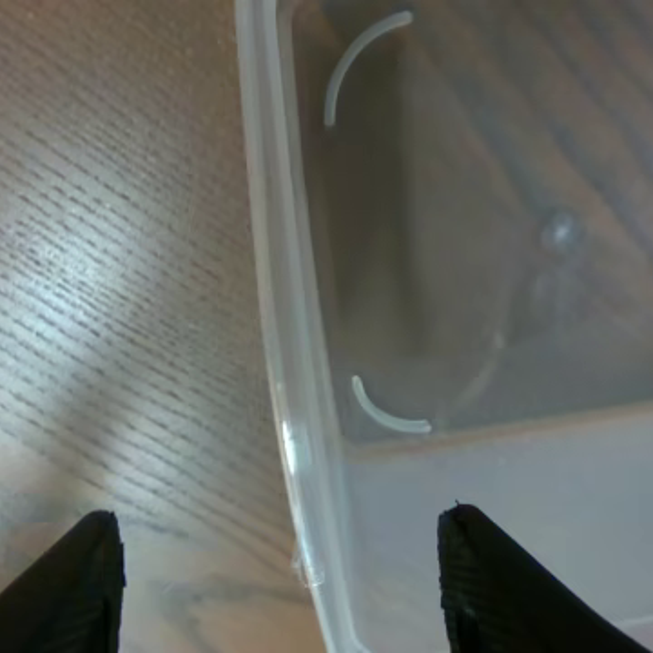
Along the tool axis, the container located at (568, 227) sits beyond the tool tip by 5 inches.
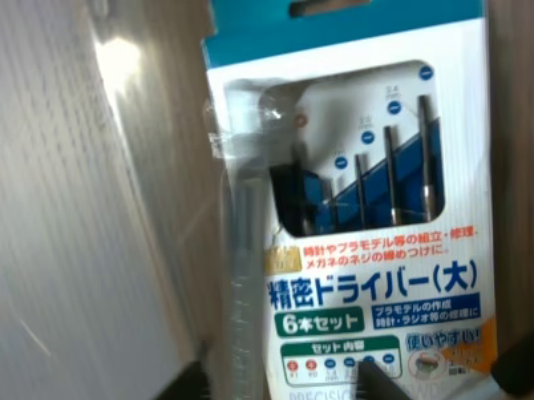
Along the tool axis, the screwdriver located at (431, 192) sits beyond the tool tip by 2 inches.
